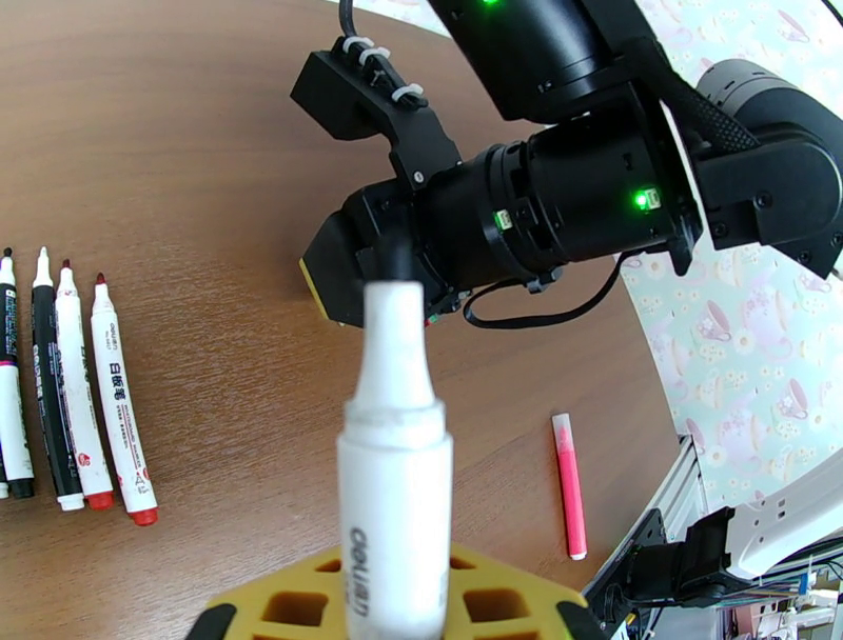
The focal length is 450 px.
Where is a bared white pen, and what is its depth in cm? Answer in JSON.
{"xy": [393, 494], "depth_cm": 4.8}
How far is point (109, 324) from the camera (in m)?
0.185
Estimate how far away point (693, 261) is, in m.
0.552
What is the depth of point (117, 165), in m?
0.223
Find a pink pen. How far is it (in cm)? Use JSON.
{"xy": [569, 484], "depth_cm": 34.4}
